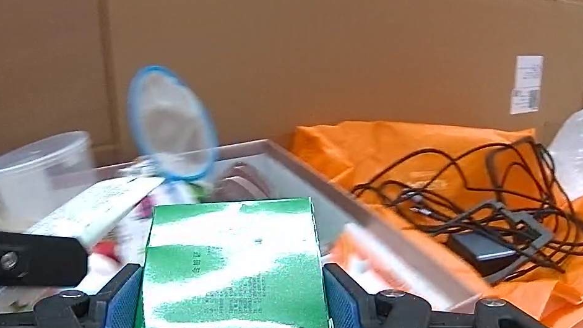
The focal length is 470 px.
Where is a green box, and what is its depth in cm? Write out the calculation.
Pixel: (233, 281)
Endpoints: (142, 289), (322, 280)
Size in pixels = √((322 − 142)² + (289 − 280)²) = 180 px
True size ≈ 5.1 cm
Distance from the camera = focal length × true size / size in pixels = 470 × 5.1 / 180 = 13.3 cm
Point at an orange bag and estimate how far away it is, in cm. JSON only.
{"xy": [546, 293], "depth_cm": 31.1}
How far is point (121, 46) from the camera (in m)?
0.421
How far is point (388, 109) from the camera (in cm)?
53.0
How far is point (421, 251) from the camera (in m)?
0.247
